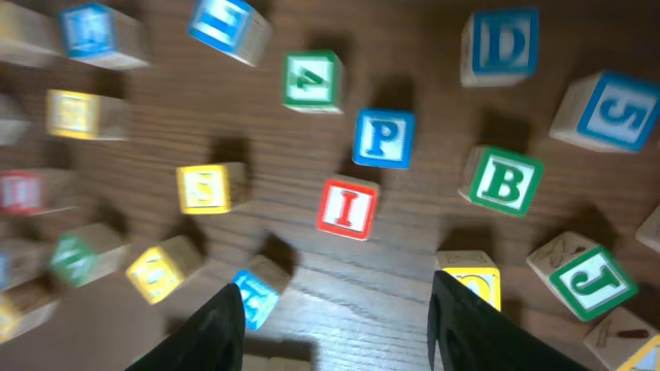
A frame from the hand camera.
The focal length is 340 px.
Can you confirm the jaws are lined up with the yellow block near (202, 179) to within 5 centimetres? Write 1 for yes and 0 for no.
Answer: 0
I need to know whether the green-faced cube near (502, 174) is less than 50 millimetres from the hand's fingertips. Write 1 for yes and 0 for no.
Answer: 0
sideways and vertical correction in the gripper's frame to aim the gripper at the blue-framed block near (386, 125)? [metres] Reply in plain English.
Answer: The sideways and vertical offset from the gripper's axis to the blue-framed block near (386, 125) is 0.031 metres to the right and 0.025 metres up.
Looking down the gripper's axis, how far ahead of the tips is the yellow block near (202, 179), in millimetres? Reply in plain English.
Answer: Counting only the direction the gripper points, the yellow block near (202, 179) is ahead of the jaw tips by 117 millimetres.
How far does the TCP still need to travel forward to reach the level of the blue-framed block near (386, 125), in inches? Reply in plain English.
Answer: Along where the gripper points, the separation between its tips and the blue-framed block near (386, 125) is 4.2 inches.
